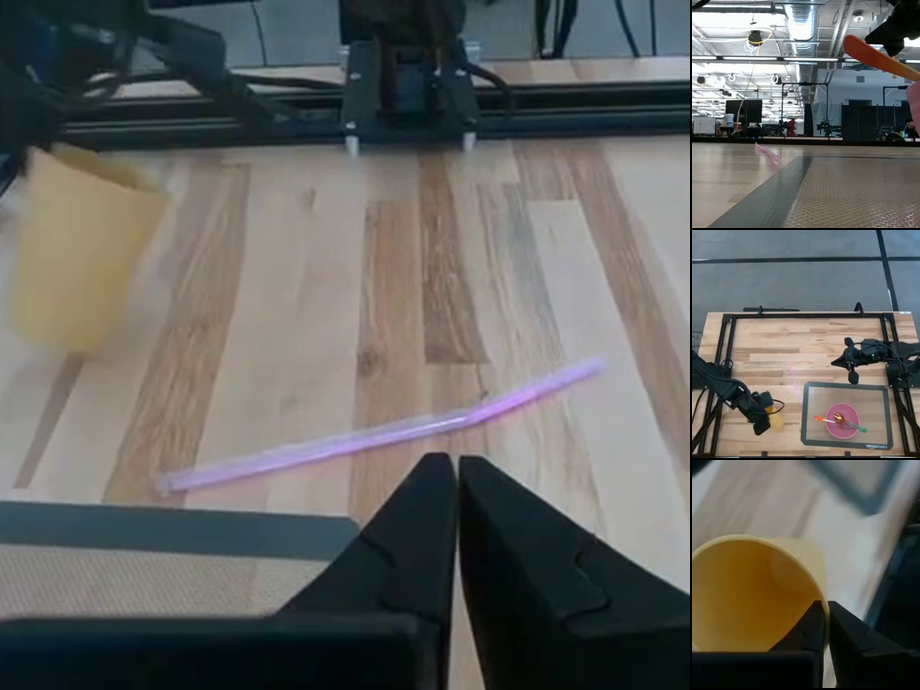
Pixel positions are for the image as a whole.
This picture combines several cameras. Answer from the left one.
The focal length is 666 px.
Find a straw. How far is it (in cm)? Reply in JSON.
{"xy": [392, 431], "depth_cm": 37.2}
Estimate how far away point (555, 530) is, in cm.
7.7
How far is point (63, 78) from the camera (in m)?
0.361
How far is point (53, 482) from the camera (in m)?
0.354
